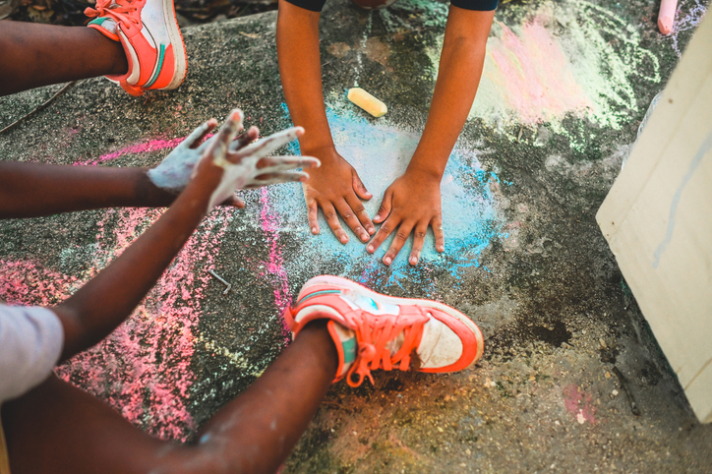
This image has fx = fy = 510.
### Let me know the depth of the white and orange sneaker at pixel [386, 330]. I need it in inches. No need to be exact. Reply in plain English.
21 inches or so.

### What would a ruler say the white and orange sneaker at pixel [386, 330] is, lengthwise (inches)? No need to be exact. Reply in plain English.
My estimate is 8 inches.

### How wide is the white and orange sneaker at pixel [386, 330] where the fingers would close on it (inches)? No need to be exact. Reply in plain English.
About 4 inches across.

